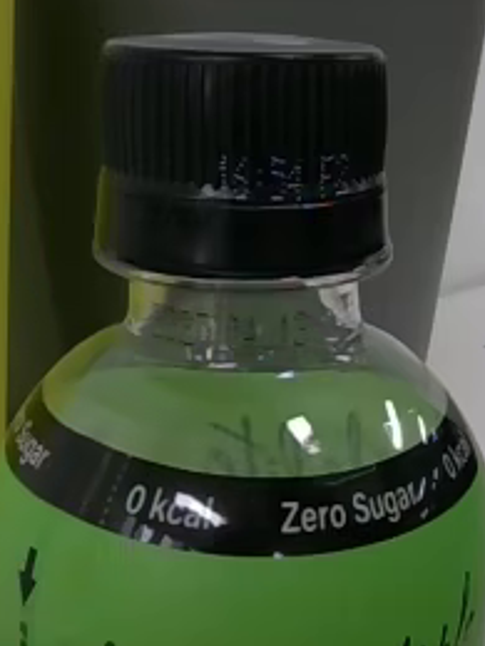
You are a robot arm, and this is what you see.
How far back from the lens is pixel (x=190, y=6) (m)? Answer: That's 0.320 meters.
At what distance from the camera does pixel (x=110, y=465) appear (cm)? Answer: It's 9.8 centimeters away.
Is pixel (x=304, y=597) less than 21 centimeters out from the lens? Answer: yes
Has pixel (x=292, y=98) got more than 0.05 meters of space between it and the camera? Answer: yes
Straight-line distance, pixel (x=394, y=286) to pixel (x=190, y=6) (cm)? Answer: Roughly 13.1 centimeters in a straight line.
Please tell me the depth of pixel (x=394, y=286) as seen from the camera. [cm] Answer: Roughly 38.2 centimeters.
